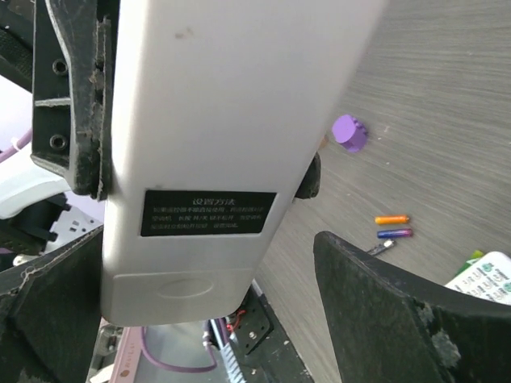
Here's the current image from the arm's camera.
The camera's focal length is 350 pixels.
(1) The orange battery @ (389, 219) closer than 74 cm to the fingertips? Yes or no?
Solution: yes
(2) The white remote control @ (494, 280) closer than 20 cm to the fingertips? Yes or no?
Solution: no
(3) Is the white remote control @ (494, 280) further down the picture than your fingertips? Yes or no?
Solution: yes
